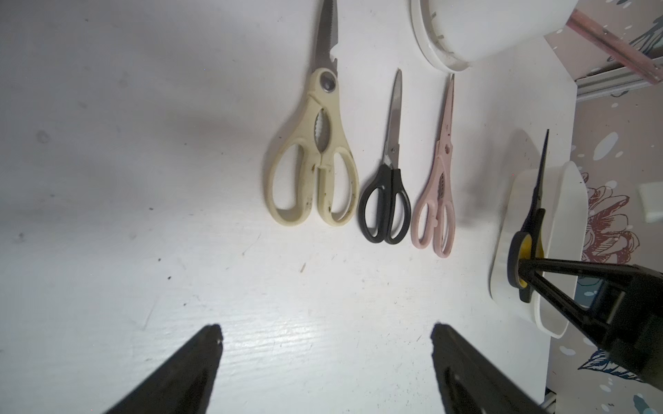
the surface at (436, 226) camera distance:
28 centimetres
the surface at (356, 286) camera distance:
23 centimetres
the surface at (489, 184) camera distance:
36 centimetres
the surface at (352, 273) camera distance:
22 centimetres
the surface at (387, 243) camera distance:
25 centimetres
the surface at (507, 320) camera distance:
41 centimetres
